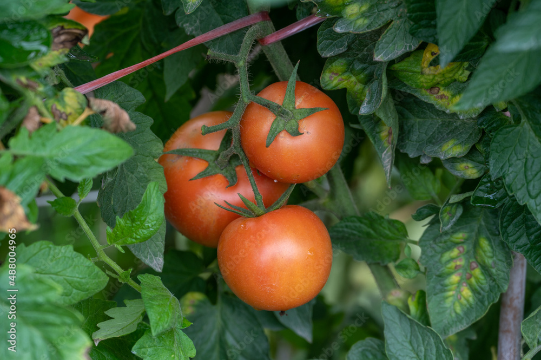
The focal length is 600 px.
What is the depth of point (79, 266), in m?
0.278
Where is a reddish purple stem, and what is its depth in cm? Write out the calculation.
Position in the image: (178, 48)
Edges: (78, 91), (268, 13)
Apparent size = sqrt((268 - 78)^2 + (91 - 13)^2) = 205 px
True size: about 11.6 cm
Distance from the camera = focal length * true size / apparent size = 600 * 11.6 / 205 = 34.0 cm
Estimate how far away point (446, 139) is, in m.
0.347
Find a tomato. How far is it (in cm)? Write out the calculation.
Position in the image: (206, 189)
Edges: (189, 120), (216, 246)
Apparent size = sqrt((216 - 189)^2 + (246 - 120)^2) = 129 px
True size: about 8.0 cm
Distance from the camera = focal length * true size / apparent size = 600 * 8.0 / 129 = 37.2 cm
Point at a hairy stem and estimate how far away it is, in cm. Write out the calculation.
Position in the image: (93, 239)
Edges: (46, 180), (139, 292)
Apparent size = sqrt((139 - 46)^2 + (292 - 180)^2) = 146 px
True size: about 7.3 cm
Distance from the camera = focal length * true size / apparent size = 600 * 7.3 / 146 = 30.0 cm
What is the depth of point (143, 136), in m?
0.340
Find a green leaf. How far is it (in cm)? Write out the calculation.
Position in the image: (133, 173)
Edges: (124, 84), (145, 262)
Apparent size = sqrt((145 - 124)^2 + (262 - 84)^2) = 179 px
True size: about 10.1 cm
Distance from the camera = focal length * true size / apparent size = 600 * 10.1 / 179 = 33.9 cm
